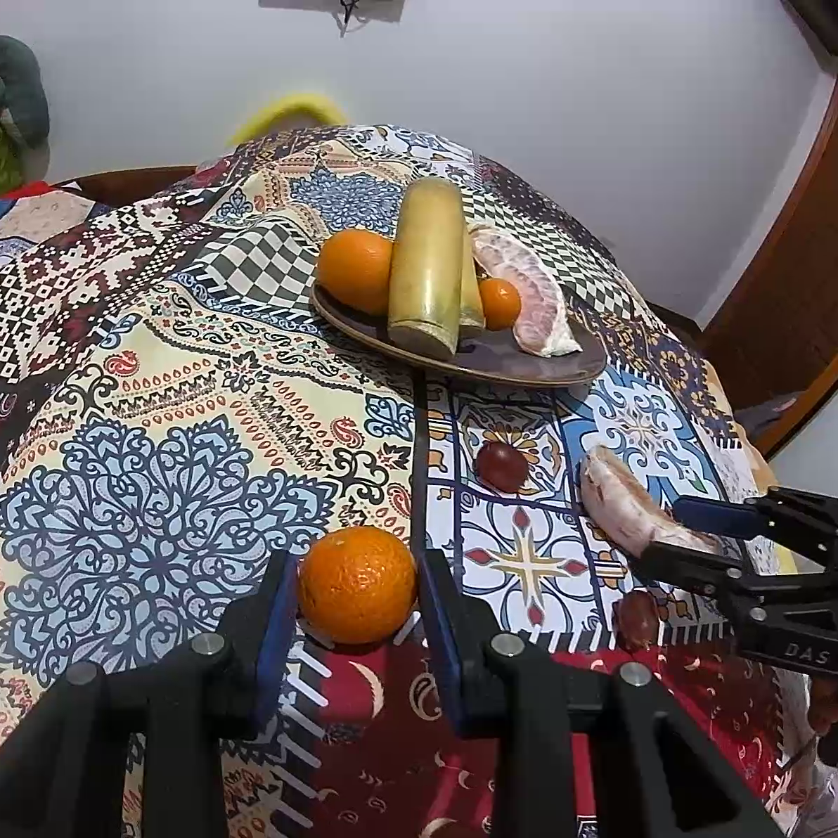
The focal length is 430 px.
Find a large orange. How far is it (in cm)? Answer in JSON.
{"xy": [357, 585], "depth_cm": 11.3}
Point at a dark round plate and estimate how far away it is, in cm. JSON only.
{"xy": [490, 356], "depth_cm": 24.6}
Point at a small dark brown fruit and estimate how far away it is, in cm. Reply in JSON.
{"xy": [501, 465], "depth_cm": 19.6}
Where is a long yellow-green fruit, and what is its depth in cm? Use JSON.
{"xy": [423, 316], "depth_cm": 19.2}
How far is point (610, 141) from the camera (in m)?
1.055
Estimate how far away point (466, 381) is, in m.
0.237
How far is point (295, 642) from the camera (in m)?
0.129
